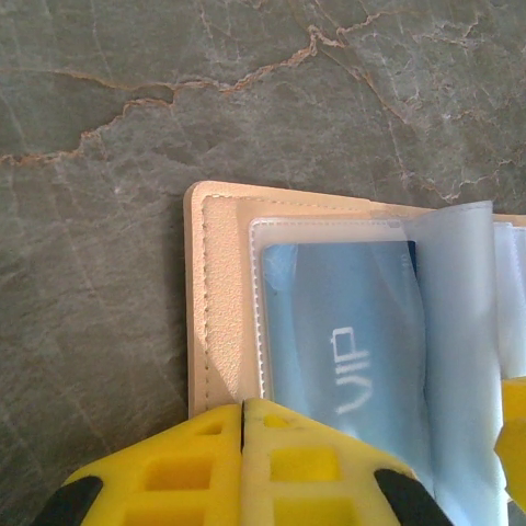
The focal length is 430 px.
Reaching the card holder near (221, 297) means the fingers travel 0.2 in left, 1.0 in up and 0.5 in forward.
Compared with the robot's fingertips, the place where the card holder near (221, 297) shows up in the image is higher.
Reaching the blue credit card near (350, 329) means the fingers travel 1.0 in right, 0.4 in up and 0.9 in forward.
